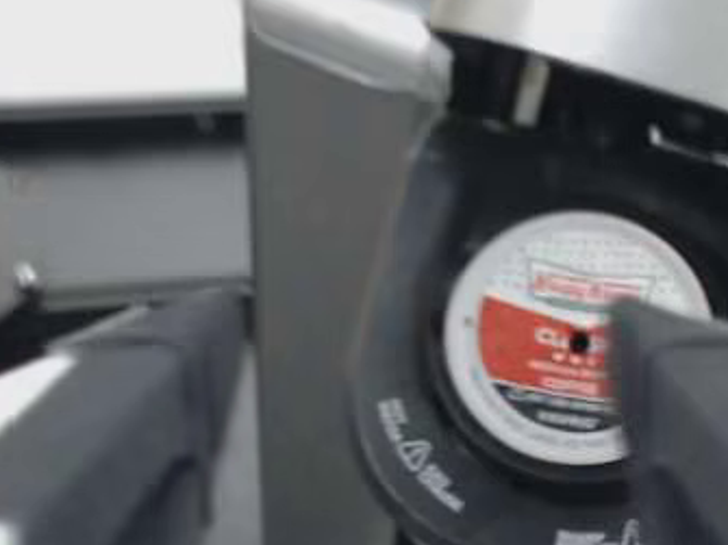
Operator: How far would I have to move to get from the round black capsule container @ 416,461 to the spot at 542,426 in a straight line?
Robot: About 26 millimetres, straight-line.
Operator: Roughly how much farther back than the spot at 79,368 is the spot at 422,341?
Robot: It's 172 millimetres farther away.
Operator: the depth at the round black capsule container @ 416,461?
Robot: Around 268 millimetres.
Operator: Tell me the distance from the viewpoint to the spot at 233,244.
Robot: 717 millimetres.
Operator: If I'm looking through this camera, how far away is the spot at 542,426?
Robot: I'd estimate 259 millimetres.
Operator: Under 500 millimetres from the camera, the spot at 726,7?
Robot: Yes
